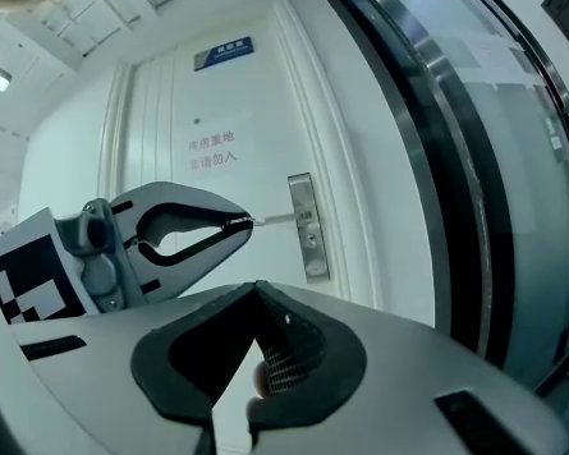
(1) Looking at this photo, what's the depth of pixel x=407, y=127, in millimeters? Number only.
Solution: 516
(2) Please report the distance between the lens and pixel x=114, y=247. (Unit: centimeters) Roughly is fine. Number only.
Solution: 10
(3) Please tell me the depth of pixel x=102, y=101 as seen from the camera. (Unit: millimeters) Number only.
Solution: 614
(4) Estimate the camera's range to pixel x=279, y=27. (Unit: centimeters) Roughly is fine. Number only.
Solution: 56
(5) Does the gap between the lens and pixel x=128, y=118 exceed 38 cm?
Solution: Yes
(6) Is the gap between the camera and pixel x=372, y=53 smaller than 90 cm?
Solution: Yes
